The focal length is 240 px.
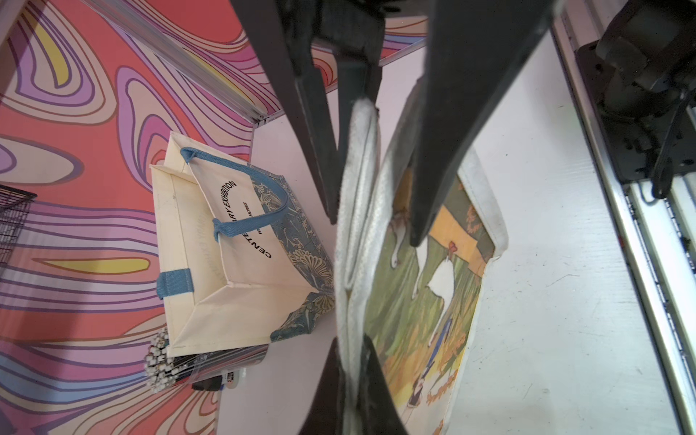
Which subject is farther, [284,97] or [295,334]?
[295,334]

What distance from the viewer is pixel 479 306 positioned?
0.341 metres

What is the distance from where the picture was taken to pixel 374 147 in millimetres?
81

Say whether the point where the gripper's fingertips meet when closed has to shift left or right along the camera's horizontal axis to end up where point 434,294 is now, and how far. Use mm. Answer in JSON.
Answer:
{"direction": "right", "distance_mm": 53}

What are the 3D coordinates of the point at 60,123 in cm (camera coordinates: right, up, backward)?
(-50.2, 14.8, -42.2)

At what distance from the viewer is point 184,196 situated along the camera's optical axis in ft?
1.459

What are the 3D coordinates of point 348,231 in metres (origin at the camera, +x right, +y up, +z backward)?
(0.000, -0.006, -0.082)

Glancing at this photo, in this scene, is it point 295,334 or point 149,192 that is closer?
point 295,334

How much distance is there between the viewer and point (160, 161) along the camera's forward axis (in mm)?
546

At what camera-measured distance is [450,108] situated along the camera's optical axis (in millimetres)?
60

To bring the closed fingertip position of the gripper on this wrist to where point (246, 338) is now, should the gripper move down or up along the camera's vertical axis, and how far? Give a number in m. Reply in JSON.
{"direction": "down", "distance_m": 0.115}

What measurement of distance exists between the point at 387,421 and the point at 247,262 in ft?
0.934

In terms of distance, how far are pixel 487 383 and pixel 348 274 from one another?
1.156ft

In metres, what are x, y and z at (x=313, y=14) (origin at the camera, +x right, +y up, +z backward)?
(-0.011, 0.057, -0.074)

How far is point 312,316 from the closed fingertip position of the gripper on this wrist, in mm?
373

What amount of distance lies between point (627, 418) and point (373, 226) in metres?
0.387

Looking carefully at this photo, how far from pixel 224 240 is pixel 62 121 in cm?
41.7

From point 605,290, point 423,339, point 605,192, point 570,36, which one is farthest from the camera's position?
point 570,36

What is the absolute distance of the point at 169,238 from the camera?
369 mm

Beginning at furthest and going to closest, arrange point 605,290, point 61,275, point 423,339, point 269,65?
1. point 61,275
2. point 605,290
3. point 423,339
4. point 269,65

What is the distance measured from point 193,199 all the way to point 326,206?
1.486 feet

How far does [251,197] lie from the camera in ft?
1.563

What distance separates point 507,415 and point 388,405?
0.354 meters

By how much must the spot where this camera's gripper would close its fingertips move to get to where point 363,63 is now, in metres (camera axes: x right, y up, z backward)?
(0.006, 0.113, -0.013)

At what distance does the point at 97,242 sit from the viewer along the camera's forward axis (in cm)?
44.0

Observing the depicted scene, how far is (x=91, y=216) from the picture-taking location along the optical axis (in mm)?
439

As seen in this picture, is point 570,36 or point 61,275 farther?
point 61,275
